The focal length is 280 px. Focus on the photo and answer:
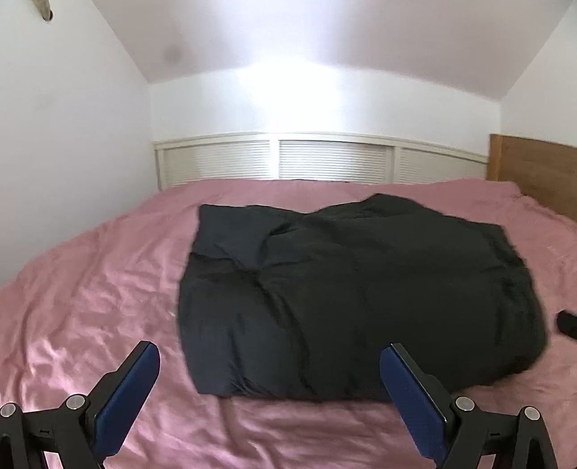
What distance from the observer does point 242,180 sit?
1491mm

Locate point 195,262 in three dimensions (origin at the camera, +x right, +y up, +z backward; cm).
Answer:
(-14.6, -4.2, -40.5)

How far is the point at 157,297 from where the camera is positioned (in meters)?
0.475

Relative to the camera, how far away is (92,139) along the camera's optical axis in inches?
42.70

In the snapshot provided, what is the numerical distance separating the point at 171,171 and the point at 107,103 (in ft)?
2.229

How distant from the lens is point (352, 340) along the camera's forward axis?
0.270 metres

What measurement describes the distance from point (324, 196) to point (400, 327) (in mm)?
965

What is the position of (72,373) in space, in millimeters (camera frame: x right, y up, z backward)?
(-327, -201, -271)

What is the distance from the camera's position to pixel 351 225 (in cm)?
38.8

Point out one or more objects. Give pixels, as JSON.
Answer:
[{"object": "wooden headboard", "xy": [559, 182]}]

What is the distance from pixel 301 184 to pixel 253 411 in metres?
1.235

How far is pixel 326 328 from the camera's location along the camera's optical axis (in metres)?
0.276

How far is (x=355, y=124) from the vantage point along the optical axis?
1562 millimetres

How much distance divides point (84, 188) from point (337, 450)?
145.9 cm

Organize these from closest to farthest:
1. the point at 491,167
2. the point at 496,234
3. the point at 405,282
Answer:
the point at 405,282, the point at 496,234, the point at 491,167

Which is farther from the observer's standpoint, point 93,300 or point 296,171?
point 296,171

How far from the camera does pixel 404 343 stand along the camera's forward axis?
0.877ft

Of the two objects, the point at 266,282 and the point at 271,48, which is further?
the point at 271,48
